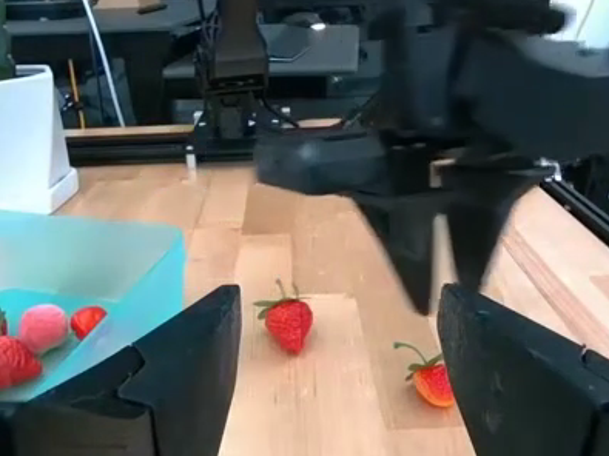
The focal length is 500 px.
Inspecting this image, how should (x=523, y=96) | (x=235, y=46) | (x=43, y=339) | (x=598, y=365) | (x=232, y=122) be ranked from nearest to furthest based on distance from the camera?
1. (x=598, y=365)
2. (x=523, y=96)
3. (x=43, y=339)
4. (x=235, y=46)
5. (x=232, y=122)

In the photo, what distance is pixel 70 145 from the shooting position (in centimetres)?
67.9

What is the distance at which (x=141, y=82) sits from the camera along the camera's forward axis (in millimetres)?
960

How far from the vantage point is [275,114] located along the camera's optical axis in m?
0.70

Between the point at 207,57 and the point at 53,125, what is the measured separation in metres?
0.20

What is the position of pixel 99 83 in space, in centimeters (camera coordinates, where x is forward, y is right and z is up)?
(94.5, -39.3, 27.7)

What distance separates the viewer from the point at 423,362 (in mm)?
326

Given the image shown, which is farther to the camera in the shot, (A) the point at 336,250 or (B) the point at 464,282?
(A) the point at 336,250

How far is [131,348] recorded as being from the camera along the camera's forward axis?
7.4cm

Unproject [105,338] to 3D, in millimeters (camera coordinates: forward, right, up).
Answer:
(262, -105, -58)

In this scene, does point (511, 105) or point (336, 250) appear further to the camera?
point (336, 250)

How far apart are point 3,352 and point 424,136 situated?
272 millimetres

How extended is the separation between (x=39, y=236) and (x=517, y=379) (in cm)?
37.8

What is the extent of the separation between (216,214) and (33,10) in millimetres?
756

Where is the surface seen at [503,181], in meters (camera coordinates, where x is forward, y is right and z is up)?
(0.246, 0.098, 0.023)

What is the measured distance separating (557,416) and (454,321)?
31 mm

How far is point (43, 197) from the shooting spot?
525mm

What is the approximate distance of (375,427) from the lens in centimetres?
28.1

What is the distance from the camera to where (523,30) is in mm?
186

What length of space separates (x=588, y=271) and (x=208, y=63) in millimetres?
463

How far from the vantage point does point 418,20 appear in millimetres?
212

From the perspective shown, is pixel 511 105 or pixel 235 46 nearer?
pixel 511 105

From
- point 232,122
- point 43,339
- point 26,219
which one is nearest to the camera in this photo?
point 43,339
